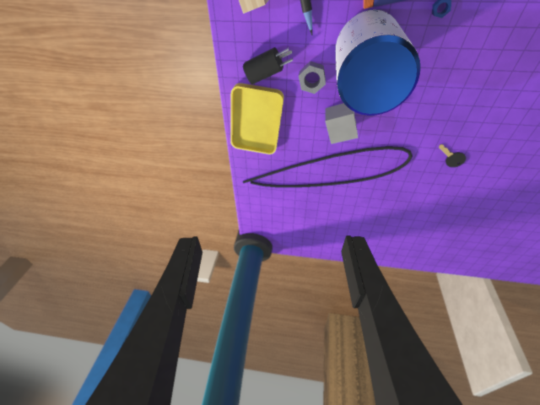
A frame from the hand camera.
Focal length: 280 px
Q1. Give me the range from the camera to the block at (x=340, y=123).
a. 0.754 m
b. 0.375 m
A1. b

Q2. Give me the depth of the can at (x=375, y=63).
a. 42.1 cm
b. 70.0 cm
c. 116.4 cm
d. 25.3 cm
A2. d

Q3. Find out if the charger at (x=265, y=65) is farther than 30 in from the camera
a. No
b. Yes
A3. a

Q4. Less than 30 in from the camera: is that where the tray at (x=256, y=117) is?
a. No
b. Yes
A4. b

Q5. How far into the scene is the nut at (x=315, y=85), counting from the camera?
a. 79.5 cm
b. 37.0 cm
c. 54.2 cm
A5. b

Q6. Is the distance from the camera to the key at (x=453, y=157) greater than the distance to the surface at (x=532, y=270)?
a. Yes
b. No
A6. b

